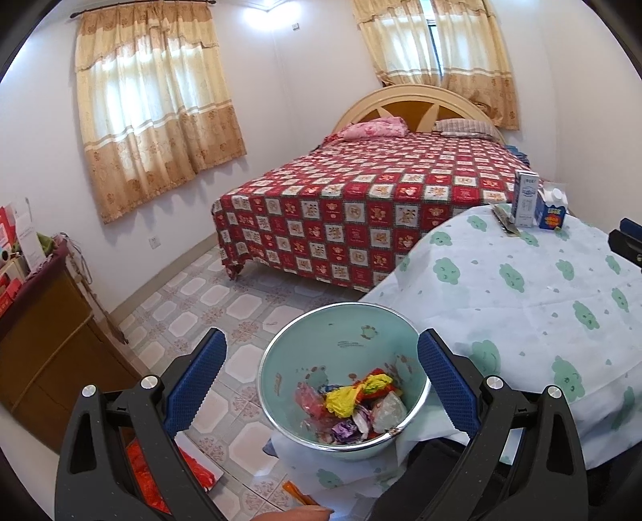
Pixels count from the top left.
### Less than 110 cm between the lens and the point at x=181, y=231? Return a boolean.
false

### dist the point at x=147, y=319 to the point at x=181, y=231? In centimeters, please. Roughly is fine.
around 83 cm

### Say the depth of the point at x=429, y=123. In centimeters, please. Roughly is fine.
around 209 cm

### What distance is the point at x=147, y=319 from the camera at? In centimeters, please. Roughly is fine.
around 142 cm

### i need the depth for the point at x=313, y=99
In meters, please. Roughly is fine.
around 2.55 m

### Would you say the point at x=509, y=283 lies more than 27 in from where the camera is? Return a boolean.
false

